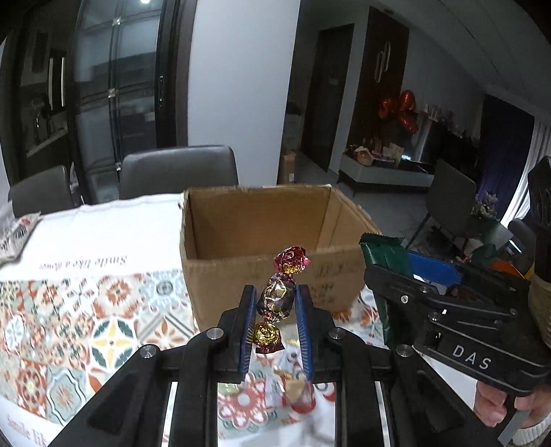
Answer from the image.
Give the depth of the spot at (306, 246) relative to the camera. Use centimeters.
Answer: Around 41.9 centimeters.
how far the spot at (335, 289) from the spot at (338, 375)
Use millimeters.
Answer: Estimated: 220 millimeters.
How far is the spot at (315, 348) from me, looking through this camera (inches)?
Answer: About 2.8 inches.
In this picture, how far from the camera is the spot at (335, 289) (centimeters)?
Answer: 27.0 centimeters, roughly.
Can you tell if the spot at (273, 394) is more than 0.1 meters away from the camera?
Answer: Yes
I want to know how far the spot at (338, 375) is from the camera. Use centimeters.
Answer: I'd estimate 5.9 centimeters.
